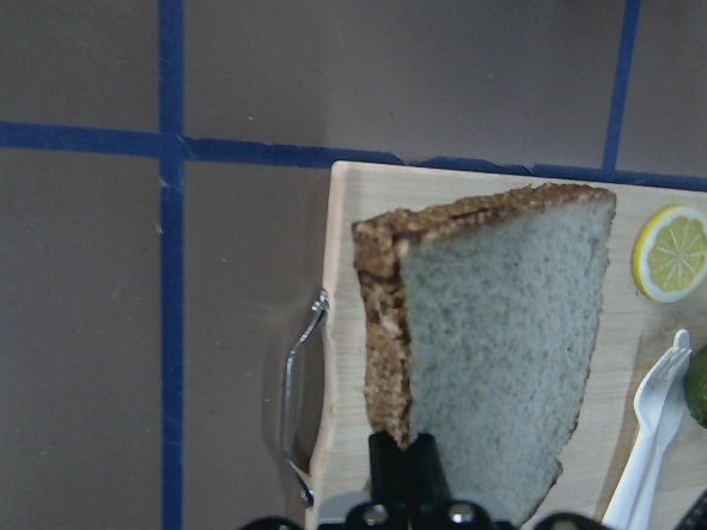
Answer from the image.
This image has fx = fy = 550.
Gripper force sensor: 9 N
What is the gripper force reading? The gripper force reading is 9 N.
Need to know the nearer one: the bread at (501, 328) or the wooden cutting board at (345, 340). the bread
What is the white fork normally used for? Eating food.
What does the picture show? A gripper is over a wooden board holding sliced bread, a lemon slice, white plastic cutlery and a partly visible green object, on a grey surface marked with blue tape.
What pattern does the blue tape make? The blue tape forms a grid of crossing lines.
